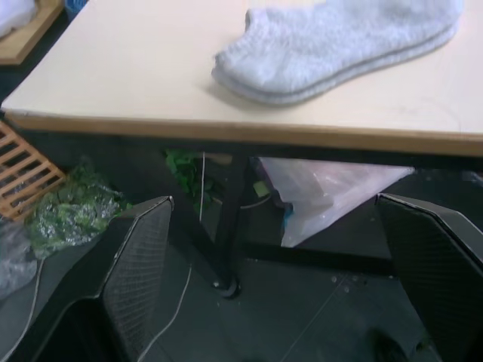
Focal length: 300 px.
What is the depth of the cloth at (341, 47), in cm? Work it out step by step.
True size ≈ 19.9 cm
Endpoints: (216, 63), (455, 33)
Size in the image = √((455 − 216)² + (63 − 33)²) = 241 px
Distance from the camera = focal length × true size ÷ size in the image = 300 × 19.9 ÷ 241 = 24.8 cm
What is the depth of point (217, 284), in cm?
83.6
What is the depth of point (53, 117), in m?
0.26
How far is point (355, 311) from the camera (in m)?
0.87
